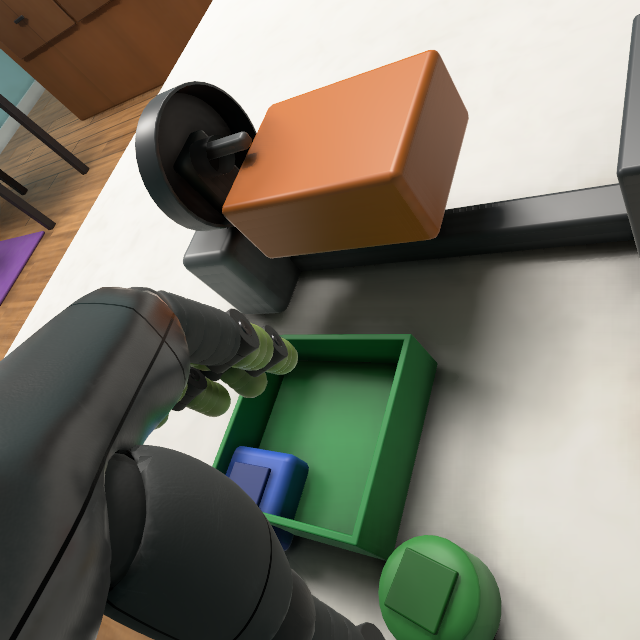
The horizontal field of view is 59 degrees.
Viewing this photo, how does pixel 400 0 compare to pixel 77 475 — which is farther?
pixel 400 0

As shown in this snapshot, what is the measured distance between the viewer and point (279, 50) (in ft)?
2.16

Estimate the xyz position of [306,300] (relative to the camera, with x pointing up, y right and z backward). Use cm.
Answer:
(1.4, -1.0, -40.6)

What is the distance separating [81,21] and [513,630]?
3564mm

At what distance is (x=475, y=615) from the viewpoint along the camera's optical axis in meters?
0.22

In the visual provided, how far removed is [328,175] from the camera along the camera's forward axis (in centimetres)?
28.2

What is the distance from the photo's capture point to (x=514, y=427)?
273 millimetres

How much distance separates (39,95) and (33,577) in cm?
586.2

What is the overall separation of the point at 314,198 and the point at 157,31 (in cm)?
313.0

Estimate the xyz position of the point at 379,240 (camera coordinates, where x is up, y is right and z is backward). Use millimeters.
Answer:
(42, 32, -301)

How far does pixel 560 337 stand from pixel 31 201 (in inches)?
152.90

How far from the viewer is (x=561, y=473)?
251 millimetres

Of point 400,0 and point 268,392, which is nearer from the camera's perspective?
point 268,392

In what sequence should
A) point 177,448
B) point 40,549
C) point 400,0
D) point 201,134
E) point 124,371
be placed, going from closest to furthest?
1. point 40,549
2. point 124,371
3. point 201,134
4. point 177,448
5. point 400,0

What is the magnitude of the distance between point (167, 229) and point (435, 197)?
0.37m

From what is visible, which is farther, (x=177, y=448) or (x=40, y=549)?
(x=177, y=448)

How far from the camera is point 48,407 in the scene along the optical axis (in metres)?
0.09

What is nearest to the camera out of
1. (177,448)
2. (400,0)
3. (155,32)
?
(177,448)

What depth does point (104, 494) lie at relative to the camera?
0.284 ft

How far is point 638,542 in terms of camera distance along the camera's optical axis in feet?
0.73

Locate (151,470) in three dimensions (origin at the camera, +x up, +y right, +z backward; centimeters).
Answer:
(-2.5, -2.8, -9.5)

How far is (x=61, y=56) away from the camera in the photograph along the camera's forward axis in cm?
331.8

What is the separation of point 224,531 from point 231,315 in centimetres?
9.1
